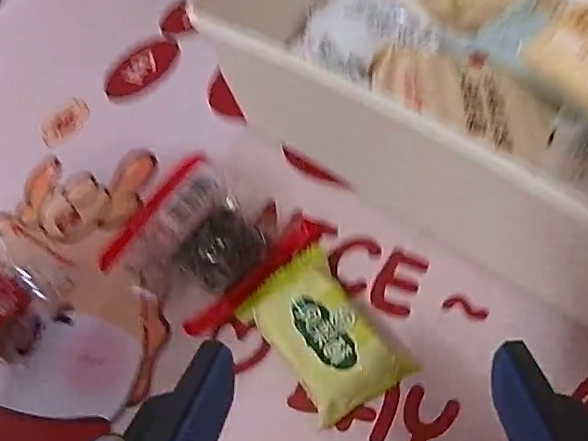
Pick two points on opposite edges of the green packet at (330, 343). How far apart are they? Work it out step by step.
Real size ≈ 6.9 cm
Edges: (276, 272), (371, 398)
Size in the image = √((371 - 276)² + (398 - 272)²) = 158 px
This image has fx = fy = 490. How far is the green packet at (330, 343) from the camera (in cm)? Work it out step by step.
Depth = focal length × real size / size in the image = 490 × 6.9 / 158 = 21.4 cm
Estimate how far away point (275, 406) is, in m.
0.20
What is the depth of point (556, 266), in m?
0.18
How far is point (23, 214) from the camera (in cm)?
26.2
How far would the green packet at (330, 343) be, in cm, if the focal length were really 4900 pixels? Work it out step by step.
Depth = focal length × real size / size in the image = 4900 × 6.9 / 158 = 214.0 cm
